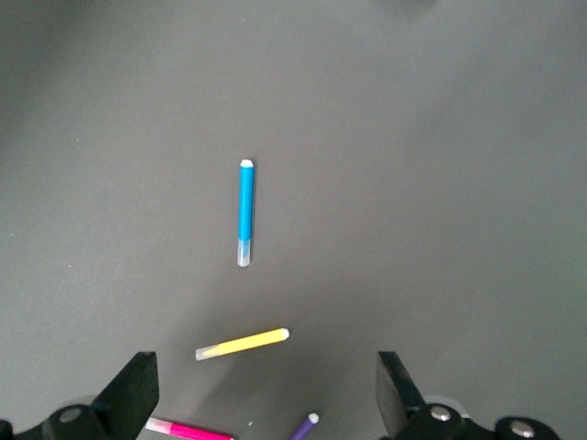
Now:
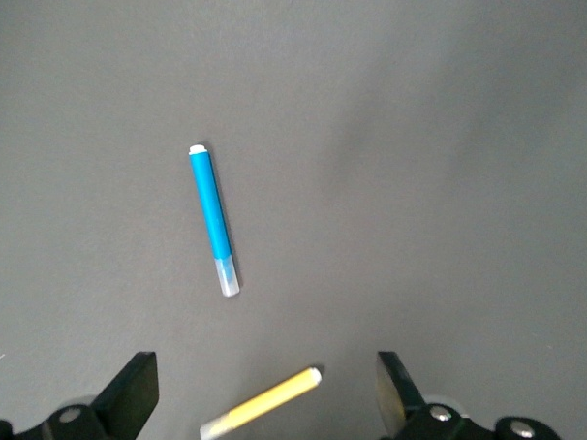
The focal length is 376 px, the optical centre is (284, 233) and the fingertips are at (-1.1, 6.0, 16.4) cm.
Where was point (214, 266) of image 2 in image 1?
[236, 244]
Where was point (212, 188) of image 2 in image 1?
[250, 192]
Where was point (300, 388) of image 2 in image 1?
[272, 339]
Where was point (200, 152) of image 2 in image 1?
[247, 167]
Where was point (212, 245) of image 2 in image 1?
[239, 229]
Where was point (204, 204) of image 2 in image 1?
[242, 201]
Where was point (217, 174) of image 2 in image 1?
[256, 183]
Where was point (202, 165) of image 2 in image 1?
[248, 175]
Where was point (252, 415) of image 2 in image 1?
[235, 349]
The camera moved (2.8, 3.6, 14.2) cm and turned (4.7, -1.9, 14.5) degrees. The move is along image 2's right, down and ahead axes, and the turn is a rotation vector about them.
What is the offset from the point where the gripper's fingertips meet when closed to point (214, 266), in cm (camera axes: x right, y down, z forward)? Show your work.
In image 1: (236, 244)
Lens distortion: small
Corrected for the turn = (236, 244) rotated by (-4.7, 1.9, -14.5) degrees = (256, 285)
Parallax in x = 256 − 214 = 42 px
Pixels from centre = 256 − 284 = -28 px
Depth = (focal length × move right − pixels from centre × move ahead) / parallax = (376 × 2.8 − (-28) × 14.2) / 42 = (1052.8 − (-397.6)) / 42 = 1450.4 / 42 = 34.5 cm
Right of the camera = (x − centre x) × depth / focal length = (214 − 284) × 34.5 / 376 = -6.4 cm
Down from the camera = (y − centre y) × depth / focal length = (266 − 233) × 34.5 / 376 = 3.0 cm
From the fingertips = (right, down, depth) − fingertips = (-6.4, 3.0, 34.5) − (-1.1, 6.0, 16.4) = (-5.3, -3.0, 18.1) cm
Would closing now pinch that exact spot? no
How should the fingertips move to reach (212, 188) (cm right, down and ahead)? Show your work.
In image 1: (250, 192)
Lens distortion: small
Corrected for the turn = (250, 192) rotated by (-4.7, 1.9, -14.5) degrees = (257, 231)
Parallax in x = 257 − 212 = 45 px
Pixels from centre = 257 − 284 = -27 px
Depth = (focal length × move right − pixels from centre × move ahead) / parallax = (376 × 2.8 − (-27) × 14.2) / 45 = (1052.8 − (-383.4)) / 45 = 1436.2 / 45 = 31.9 cm
Right of the camera = (x − centre x) × depth / focal length = (212 − 284) × 31.9 / 376 = -6.1 cm
Down from the camera = (y − centre y) × depth / focal length = (188 − 233) × 31.9 / 376 = -3.8 cm
From the fingertips = (right, down, depth) − fingertips = (-6.1, -3.8, 31.9) − (-1.1, 6.0, 16.4) = (-5.0, -9.8, 15.5) cm
Would closing now pinch that exact spot? no
